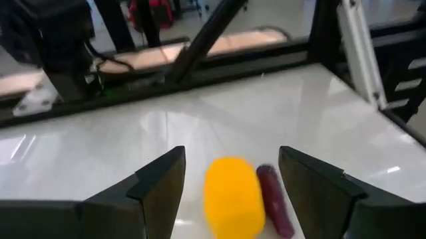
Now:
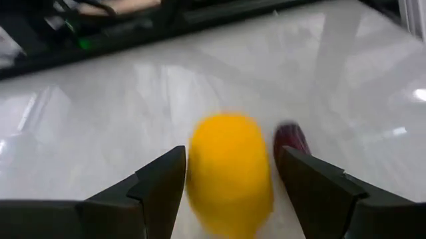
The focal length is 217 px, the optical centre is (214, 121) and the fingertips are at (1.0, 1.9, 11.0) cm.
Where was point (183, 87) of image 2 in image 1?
[188, 130]
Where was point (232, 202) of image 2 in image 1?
[231, 218]
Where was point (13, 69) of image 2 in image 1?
[51, 112]
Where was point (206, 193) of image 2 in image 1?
[208, 214]
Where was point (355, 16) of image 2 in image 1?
[324, 80]
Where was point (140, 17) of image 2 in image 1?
[157, 75]
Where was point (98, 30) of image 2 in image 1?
[121, 83]
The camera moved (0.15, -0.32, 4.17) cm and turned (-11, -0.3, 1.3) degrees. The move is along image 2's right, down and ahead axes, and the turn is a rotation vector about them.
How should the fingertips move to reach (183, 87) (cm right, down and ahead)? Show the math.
Match in image 1: (188, 130)
Lens distortion: small
With the camera's turn undone = (188, 130) rotated by (11, 0.3, -1.3) degrees = (189, 89)
Disparity in x = 189 - 183 = 6 px, too small to triangulate
Depth ~ 17.3 cm
Right of the camera = (x - centre x) * depth / focal length = (183 - 214) * 17.3 / 217 = -2.5 cm
Down from the camera = (y - centre y) * depth / focal length = (87 - 121) * 17.3 / 217 = -2.7 cm
Offset = (right, down, depth) - fingertips = (-2.5, -2.7, 17.3) - (1.0, 1.9, 11.0) = (-3.5, -4.6, 6.3) cm
If I closed now, would that point be between the fingertips? no
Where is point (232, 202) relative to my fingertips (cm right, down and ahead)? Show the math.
Match in image 1: (231, 218)
Lens distortion: small
With the camera's turn undone = (231, 218) rotated by (11, 0.3, -1.3) degrees = (233, 171)
Disparity in y = 171 - 202 = -31 px
Pixels from centre = 171 - 121 = 50 px
Depth = (focal length * move down - pixels from centre * move ahead) / disparity = (217 * (-0.32) - 50 * 4.17) / (-31) = (-69.44 - 208.5) / (-31) = -277.94 / (-31) = 9.0 cm
Right of the camera = (x - centre x) * depth / focal length = (232 - 214) * 9.0 / 217 = 0.7 cm
Down from the camera = (y - centre y) * depth / focal length = (202 - 121) * 9.0 / 217 = 3.4 cm
Offset = (right, down, depth) - fingertips = (0.7, 3.4, 9.0) - (1.0, 1.9, 11.0) = (-0.3, 1.5, -2.0) cm
If I closed now, would that point be between the fingertips? yes
